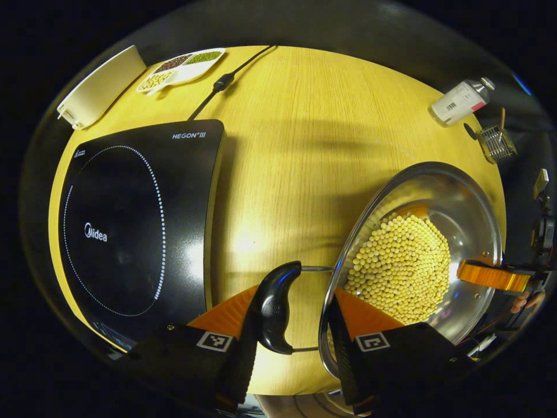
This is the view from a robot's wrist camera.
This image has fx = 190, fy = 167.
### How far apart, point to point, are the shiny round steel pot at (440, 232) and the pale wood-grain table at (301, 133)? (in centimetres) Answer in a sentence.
As the crow flies, the shiny round steel pot at (440, 232) to the pale wood-grain table at (301, 133) is 23.1 cm.

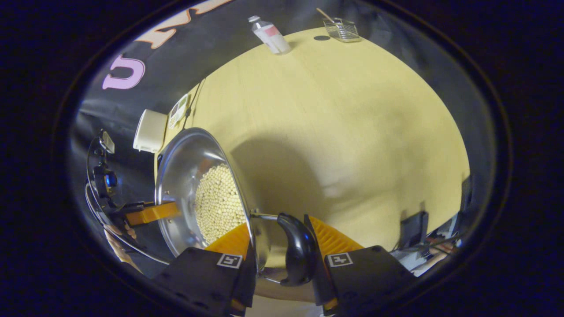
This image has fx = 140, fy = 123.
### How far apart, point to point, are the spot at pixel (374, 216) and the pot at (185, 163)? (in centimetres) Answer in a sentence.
As the crow flies, the spot at pixel (374, 216) to the pot at (185, 163) is 34.1 cm.

